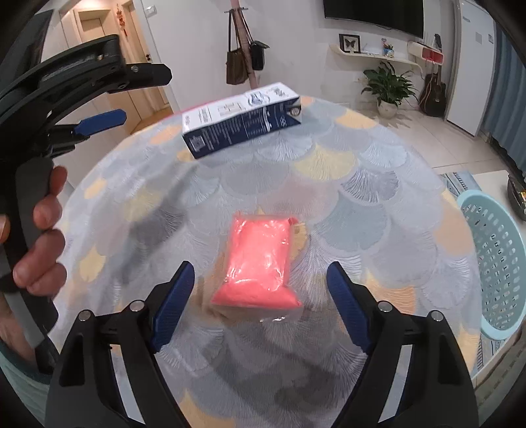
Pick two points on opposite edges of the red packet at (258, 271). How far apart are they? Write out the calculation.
Physical span ≈ 6.4 cm
Opposite edges: (255, 318), (263, 215)
Apparent span = √((263 - 255)² + (318 - 215)²) = 103 px
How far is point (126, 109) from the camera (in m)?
2.090
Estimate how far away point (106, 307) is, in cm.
12.7
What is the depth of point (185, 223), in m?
0.163
